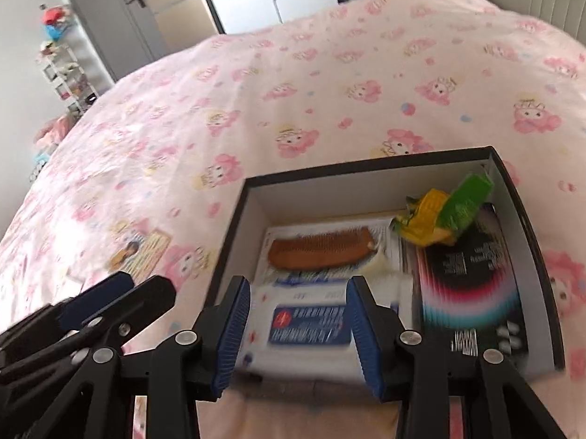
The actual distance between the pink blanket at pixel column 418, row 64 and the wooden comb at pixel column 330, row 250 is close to 47.2 cm.
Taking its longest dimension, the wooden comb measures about 12.5 cm.
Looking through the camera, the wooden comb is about 31.8 cm away.
